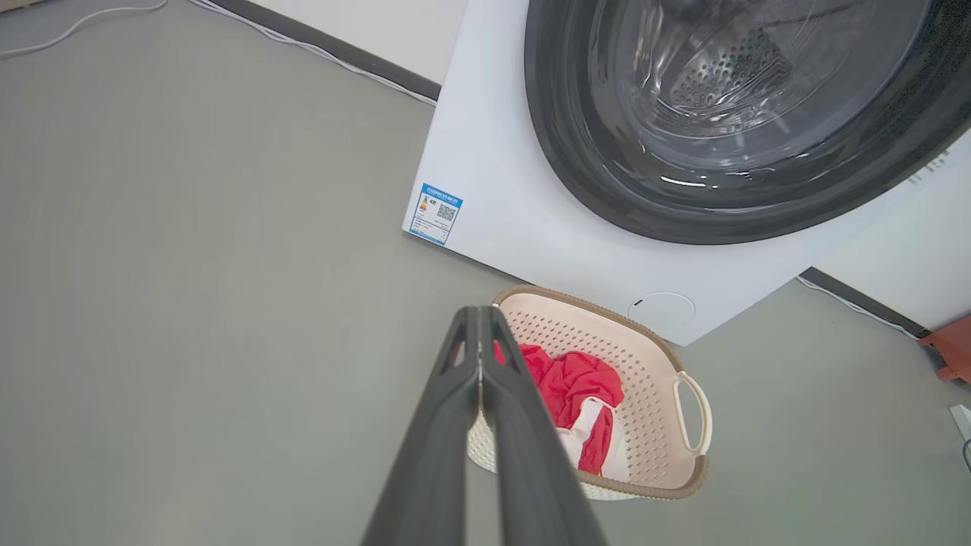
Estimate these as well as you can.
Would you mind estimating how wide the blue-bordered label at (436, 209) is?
roughly 3.0 in
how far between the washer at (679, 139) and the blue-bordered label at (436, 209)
roughly 16.3 in
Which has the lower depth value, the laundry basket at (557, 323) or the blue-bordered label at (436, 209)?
the laundry basket
